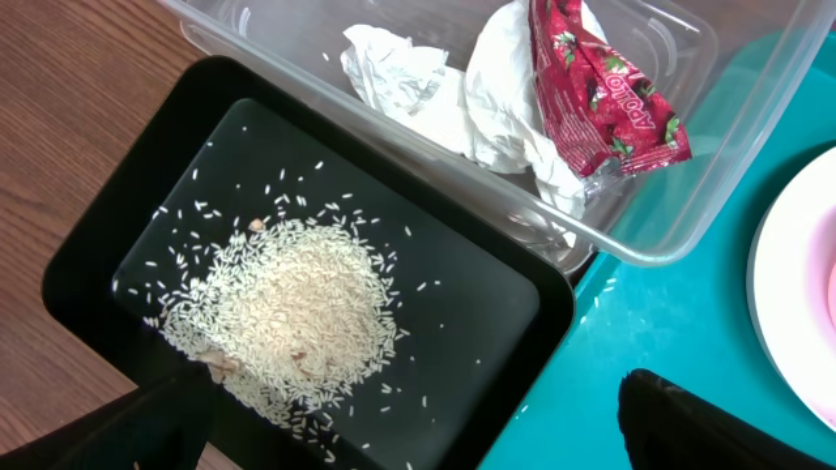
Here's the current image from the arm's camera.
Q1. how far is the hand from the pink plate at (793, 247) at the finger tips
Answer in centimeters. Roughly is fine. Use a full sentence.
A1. Distance from the claw tips to the pink plate at (793, 247) is estimated at 27 centimetres.

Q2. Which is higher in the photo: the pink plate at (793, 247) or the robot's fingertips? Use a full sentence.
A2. The pink plate at (793, 247) is higher in the photo.

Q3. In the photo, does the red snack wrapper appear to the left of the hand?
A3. No.

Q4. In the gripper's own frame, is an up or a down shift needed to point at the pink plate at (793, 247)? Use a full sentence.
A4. For pointing at the pink plate at (793, 247), the required vertical shift in the gripper frame is down.

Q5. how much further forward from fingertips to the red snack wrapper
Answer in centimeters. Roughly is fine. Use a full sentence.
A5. The approach-axis offset between the TCP and the red snack wrapper is 14 centimetres.

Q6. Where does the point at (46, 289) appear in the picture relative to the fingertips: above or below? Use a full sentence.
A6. In the picture, the point at (46, 289) is above the fingertips.

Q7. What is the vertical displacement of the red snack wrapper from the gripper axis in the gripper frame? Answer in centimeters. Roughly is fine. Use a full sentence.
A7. The gripper's vertical error to the red snack wrapper, expressed in its own frame, is 3 centimetres up.

